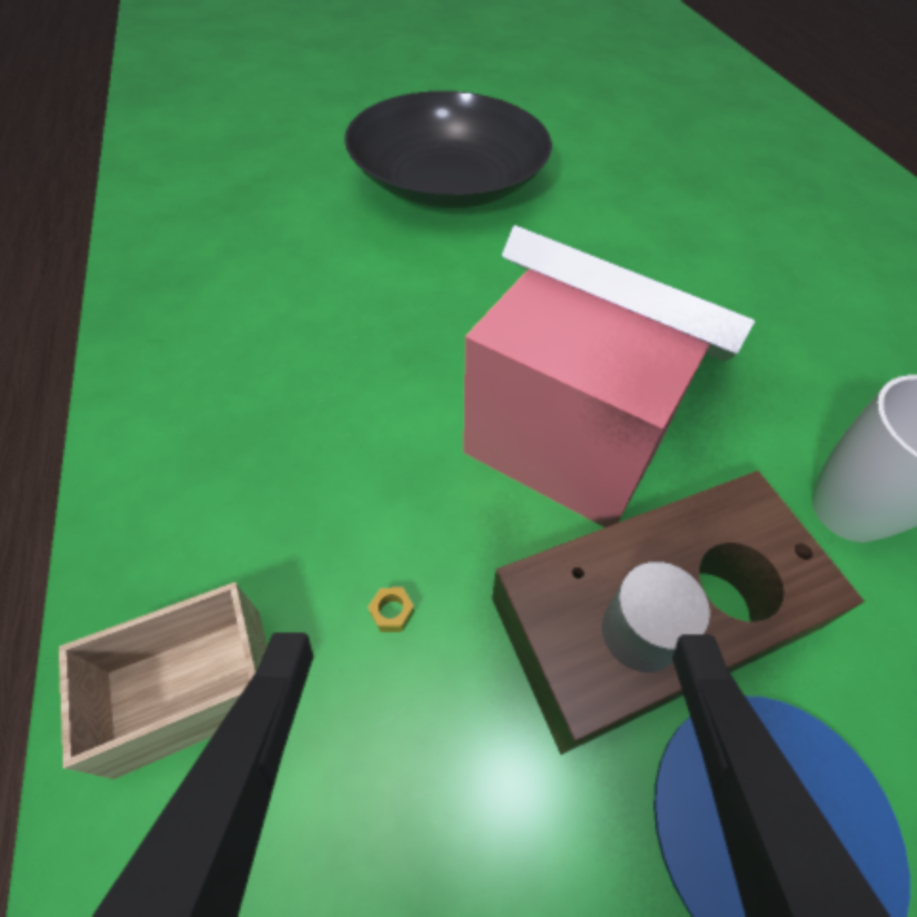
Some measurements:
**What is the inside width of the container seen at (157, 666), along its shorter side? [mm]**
44 mm.

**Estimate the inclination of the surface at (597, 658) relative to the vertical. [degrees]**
90 degrees.

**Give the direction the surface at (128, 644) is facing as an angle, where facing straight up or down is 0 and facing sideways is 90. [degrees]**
90 degrees.

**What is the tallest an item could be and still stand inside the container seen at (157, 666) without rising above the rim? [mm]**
35 mm.

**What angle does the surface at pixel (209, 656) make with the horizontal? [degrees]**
0 degrees.

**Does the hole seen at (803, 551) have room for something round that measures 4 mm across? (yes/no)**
Yes.

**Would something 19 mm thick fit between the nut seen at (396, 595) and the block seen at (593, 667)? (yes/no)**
Yes.

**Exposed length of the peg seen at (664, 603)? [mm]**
34 mm.

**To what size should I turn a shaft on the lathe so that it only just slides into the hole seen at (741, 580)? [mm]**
40 mm.

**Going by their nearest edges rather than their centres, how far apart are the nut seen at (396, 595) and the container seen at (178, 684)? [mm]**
51 mm.

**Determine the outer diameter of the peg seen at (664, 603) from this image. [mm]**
35 mm.

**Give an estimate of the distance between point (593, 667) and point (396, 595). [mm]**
102 mm.

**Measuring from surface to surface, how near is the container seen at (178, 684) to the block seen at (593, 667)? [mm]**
110 mm.

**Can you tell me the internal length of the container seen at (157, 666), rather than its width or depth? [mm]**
66 mm.

